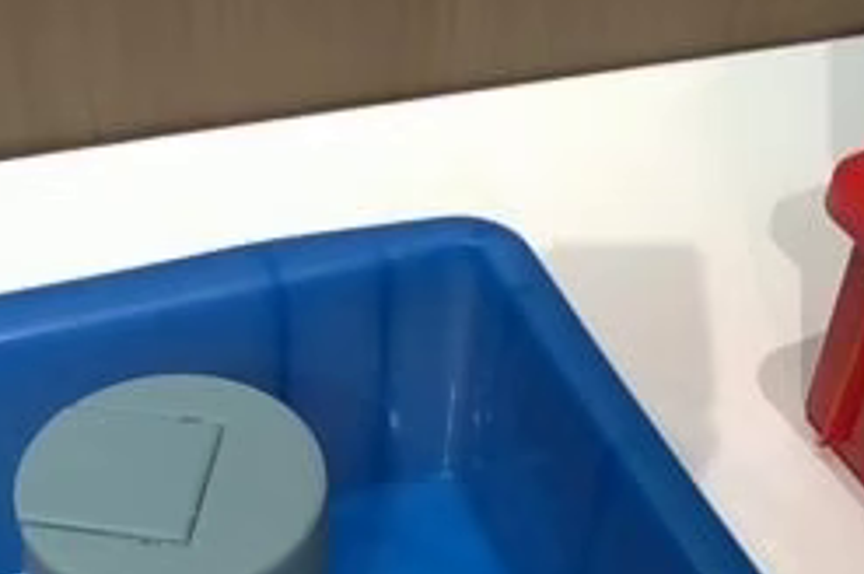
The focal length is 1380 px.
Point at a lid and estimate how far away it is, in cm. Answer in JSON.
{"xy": [173, 488], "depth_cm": 21.3}
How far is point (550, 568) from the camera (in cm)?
28.5
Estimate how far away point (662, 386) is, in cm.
36.6
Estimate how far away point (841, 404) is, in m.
0.335
